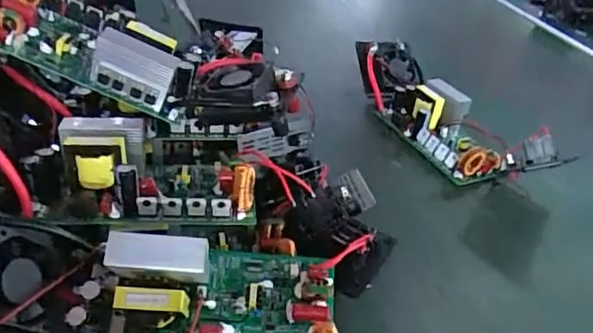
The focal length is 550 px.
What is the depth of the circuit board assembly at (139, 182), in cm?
48.6
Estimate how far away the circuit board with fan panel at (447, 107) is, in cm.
73.6
